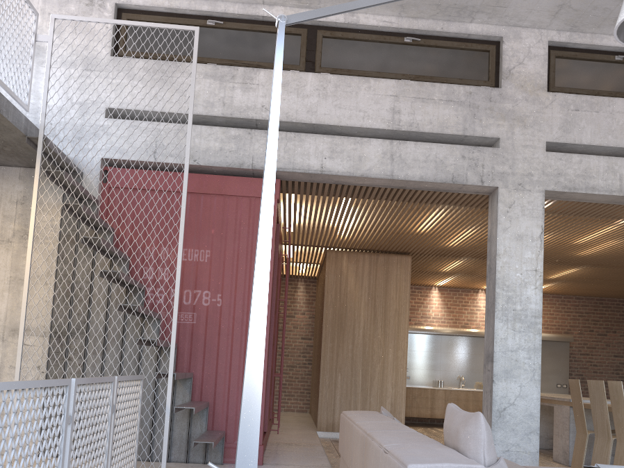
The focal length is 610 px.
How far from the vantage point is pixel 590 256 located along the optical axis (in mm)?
10100

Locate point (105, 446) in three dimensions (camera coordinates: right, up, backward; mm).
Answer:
(-1468, -1504, -4203)

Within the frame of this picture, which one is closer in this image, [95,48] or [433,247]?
[95,48]

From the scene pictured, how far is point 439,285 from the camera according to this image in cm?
1418

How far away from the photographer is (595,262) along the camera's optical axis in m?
10.5

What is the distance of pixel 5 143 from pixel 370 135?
12.2ft

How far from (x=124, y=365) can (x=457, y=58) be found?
16.5ft

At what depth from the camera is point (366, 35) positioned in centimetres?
721

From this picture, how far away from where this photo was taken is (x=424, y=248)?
33.8ft

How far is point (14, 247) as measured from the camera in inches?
255

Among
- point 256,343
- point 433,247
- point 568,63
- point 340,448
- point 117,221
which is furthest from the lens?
point 433,247

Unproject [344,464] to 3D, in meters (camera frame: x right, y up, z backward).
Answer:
(0.26, -1.86, -4.74)

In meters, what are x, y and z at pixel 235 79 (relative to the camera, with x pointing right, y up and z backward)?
(-0.83, 1.67, -6.96)

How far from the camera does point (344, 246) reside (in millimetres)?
10467

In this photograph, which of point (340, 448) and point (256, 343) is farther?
point (340, 448)

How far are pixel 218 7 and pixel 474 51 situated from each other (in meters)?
2.91

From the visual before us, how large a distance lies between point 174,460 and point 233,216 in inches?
105

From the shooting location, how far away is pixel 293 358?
553 inches

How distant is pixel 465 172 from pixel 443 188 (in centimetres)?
31

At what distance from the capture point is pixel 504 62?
23.4ft

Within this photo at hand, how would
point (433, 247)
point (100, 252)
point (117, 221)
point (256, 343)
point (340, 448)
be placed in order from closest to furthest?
point (256, 343)
point (340, 448)
point (100, 252)
point (117, 221)
point (433, 247)

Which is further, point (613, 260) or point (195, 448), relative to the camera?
point (613, 260)

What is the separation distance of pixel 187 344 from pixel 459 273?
7499mm
